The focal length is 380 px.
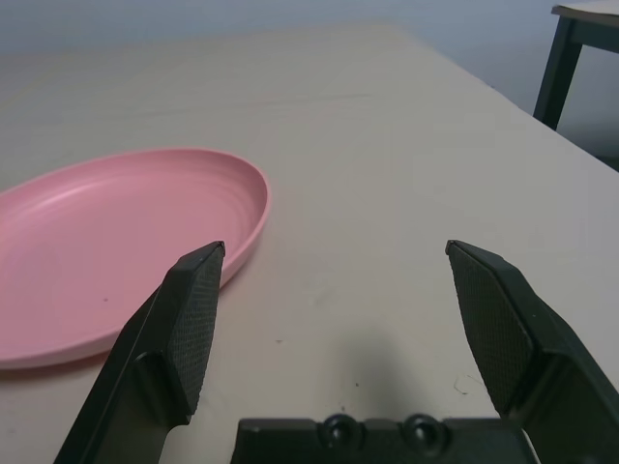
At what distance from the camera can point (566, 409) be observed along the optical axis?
0.073 metres

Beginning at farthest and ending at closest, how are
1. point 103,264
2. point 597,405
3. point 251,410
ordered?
1. point 103,264
2. point 251,410
3. point 597,405

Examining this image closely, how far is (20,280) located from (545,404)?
0.823 feet

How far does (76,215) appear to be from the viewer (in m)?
0.261

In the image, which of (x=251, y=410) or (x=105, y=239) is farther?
(x=105, y=239)

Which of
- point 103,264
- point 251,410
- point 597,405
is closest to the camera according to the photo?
point 597,405

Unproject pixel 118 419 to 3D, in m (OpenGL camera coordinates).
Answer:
(-0.034, -0.034, -0.069)

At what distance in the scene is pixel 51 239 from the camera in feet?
0.794

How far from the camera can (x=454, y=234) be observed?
223 mm

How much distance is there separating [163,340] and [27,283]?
0.592 ft

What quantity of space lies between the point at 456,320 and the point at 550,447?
0.099 m

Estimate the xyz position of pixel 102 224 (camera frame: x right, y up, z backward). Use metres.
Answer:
(-0.134, 0.005, -0.250)

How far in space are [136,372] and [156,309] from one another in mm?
17

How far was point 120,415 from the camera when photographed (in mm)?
70

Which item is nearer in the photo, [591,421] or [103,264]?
[591,421]

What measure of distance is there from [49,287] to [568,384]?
0.769 ft

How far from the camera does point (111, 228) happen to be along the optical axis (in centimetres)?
24.5

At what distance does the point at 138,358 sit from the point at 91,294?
5.77 inches

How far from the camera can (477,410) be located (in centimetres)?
14.1

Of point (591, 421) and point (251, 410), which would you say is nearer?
point (591, 421)

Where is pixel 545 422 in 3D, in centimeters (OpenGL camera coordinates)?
(5.0, -4.0, -7.8)

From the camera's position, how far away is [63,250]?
232mm

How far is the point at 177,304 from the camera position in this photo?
9.1 cm
